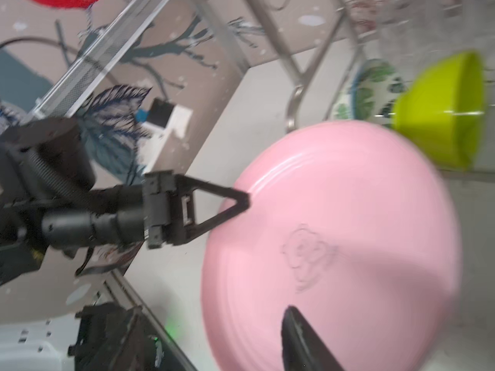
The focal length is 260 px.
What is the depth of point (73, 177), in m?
0.23
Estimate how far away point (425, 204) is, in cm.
14.4
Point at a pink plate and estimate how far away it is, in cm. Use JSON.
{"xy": [346, 204], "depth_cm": 19.4}
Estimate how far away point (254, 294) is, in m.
0.23
